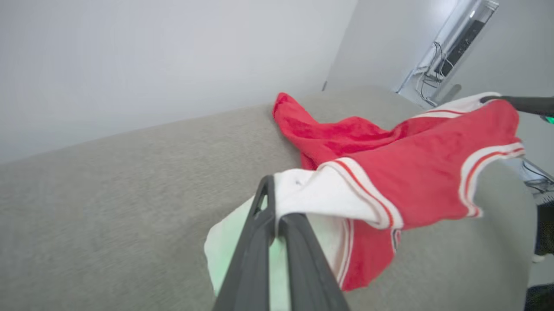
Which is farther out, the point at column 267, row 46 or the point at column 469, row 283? point at column 267, row 46
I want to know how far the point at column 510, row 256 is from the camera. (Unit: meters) 0.277
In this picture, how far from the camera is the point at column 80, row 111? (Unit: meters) 0.349
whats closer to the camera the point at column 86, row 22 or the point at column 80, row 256 point at column 80, row 256
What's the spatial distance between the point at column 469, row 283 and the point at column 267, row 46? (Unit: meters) 0.507
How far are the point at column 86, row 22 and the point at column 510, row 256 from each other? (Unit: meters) 0.671
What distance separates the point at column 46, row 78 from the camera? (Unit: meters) 0.297
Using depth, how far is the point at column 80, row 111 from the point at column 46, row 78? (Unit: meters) 0.066
